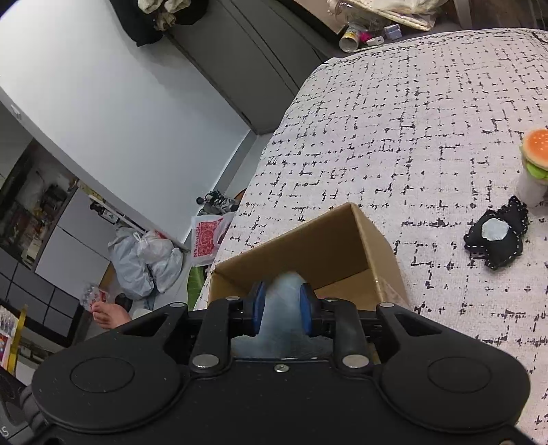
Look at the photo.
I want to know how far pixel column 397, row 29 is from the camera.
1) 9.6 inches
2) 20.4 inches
2
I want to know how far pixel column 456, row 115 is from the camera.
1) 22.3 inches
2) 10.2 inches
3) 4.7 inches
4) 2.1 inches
2
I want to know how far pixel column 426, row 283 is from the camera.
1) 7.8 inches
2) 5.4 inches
1
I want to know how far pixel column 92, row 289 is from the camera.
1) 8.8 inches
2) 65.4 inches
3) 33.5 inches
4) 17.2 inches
2
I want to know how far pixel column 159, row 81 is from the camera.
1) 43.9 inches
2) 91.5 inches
1
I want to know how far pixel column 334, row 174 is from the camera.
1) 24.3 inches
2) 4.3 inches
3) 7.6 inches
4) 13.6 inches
4
